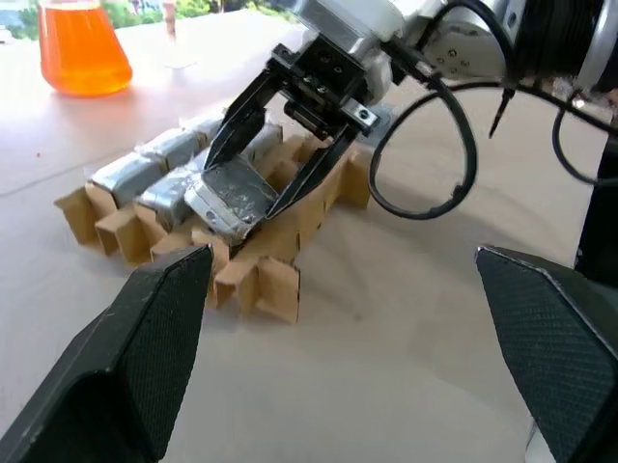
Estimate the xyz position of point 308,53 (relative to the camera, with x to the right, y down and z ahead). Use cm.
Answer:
(-0.1, -9.8, 20.6)

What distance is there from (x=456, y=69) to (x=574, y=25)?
6.7 cm

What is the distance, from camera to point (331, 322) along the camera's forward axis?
0.736ft

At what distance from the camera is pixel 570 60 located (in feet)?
0.724

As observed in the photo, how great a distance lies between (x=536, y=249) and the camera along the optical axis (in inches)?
11.82

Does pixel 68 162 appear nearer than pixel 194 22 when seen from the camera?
Yes

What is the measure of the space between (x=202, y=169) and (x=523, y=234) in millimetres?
260

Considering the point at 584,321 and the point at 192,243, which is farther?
the point at 192,243

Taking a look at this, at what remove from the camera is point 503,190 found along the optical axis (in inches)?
14.33

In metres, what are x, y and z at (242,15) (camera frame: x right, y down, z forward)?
(-0.146, -0.467, 0.808)

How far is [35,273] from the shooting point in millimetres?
227

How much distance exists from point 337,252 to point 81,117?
1.070ft

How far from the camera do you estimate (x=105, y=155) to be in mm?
347

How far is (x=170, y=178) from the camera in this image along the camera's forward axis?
24.3 centimetres

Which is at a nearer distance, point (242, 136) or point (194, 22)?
point (242, 136)

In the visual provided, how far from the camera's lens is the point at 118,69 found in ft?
1.469

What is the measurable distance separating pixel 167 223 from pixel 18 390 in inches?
4.37
